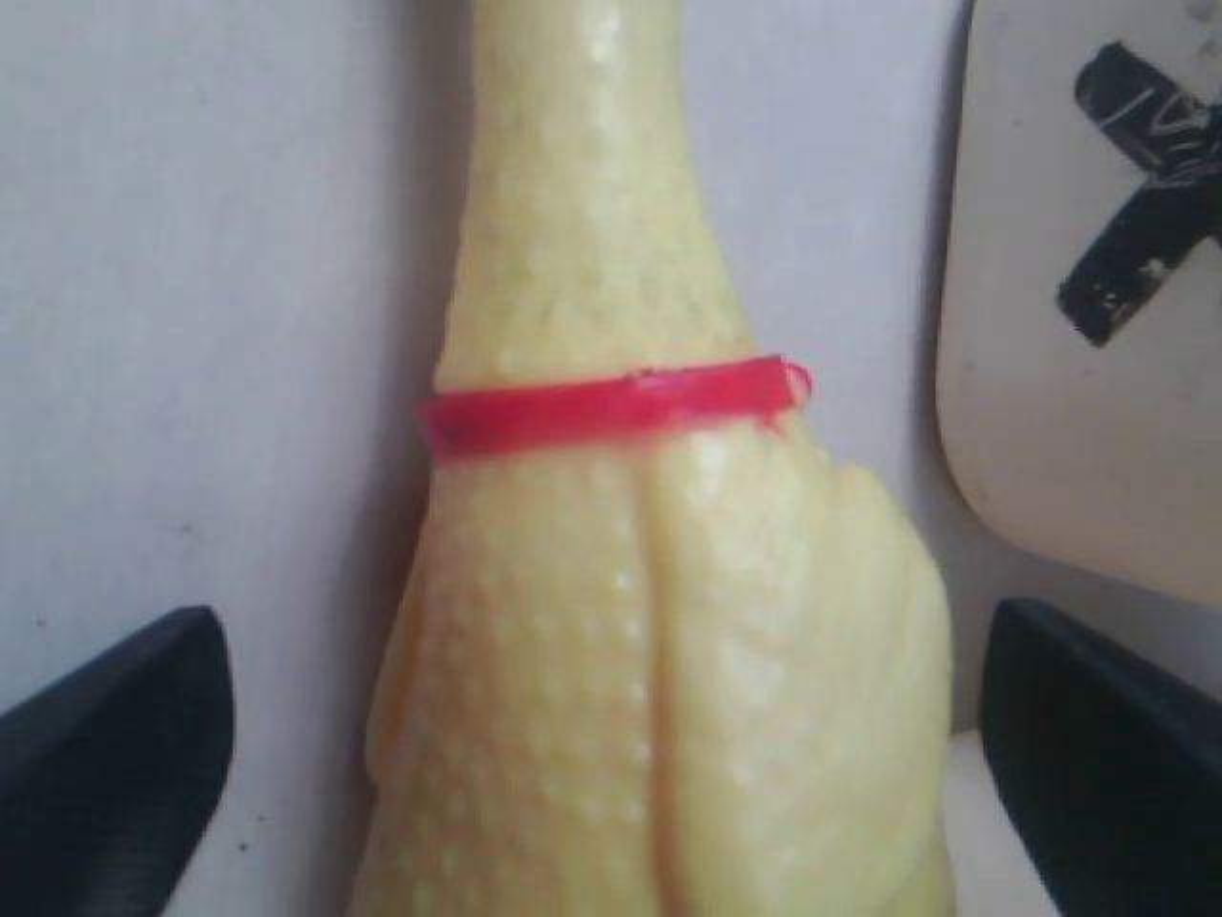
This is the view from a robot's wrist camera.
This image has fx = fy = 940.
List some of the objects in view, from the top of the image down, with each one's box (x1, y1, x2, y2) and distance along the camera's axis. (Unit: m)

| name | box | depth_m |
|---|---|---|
| yellow rubber chicken | [349, 0, 955, 917] | 0.088 |
| white object | [938, 0, 1222, 606] | 0.182 |

